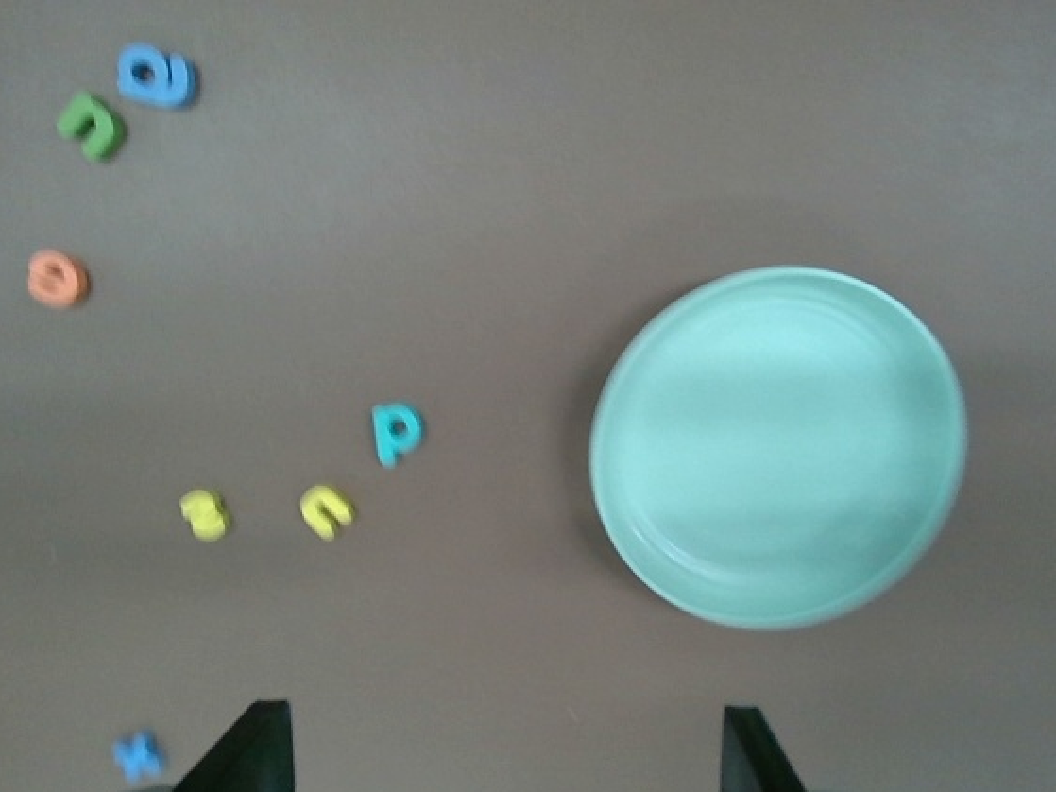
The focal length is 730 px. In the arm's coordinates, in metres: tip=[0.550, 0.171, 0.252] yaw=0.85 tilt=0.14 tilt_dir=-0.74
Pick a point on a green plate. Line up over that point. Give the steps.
Green plate: at (777, 433)
Going straight down, the gripper lands at: (539, 449)
Gap right in the image ≈ 0.132 m
Gap up in the image ≈ 0.008 m
Image right, in the arm's axes = (cos(yaw), sin(yaw)) = (cos(0.85), sin(0.85)) = (0.660, 0.751)
Image up, in the arm's axes = (-sin(yaw), cos(yaw)) = (-0.751, 0.660)
Move = gap right * image right + gap up * image up = 0.132 * (0.660, 0.751) + 0.008 * (-0.751, 0.660) = (0.081, 0.104) m
Target = tip + move = (0.550, 0.171) + (0.081, 0.104) = (0.631, 0.275) m
Distance to move = sqrt(0.081^2 + 0.104^2) = 0.132 m
Already lined up (within 0.02 m)? 0.132 >= 0.02, so no
